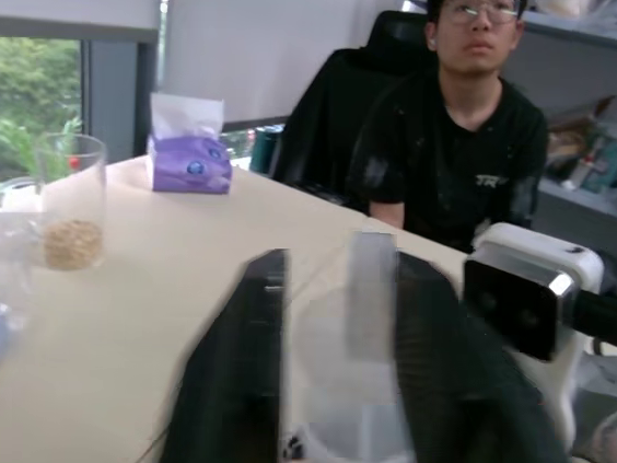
**Question:** I need to know which of the plunger seen at column 373, row 294 and the surface at column 442, row 100 is farther from the camera.
**Answer:** the surface at column 442, row 100

**Question:** I need to know which of the surface at column 134, row 183 and the person seen at column 467, row 132 is farther from the camera.
**Answer:** the person seen at column 467, row 132

**Question:** I need to know which of the surface at column 590, row 141 and the surface at column 175, row 110 is farther from the camera.
**Answer:** the surface at column 590, row 141

**Question:** distance from camera to the surface at column 77, row 67?
**Answer:** 96.5 centimeters

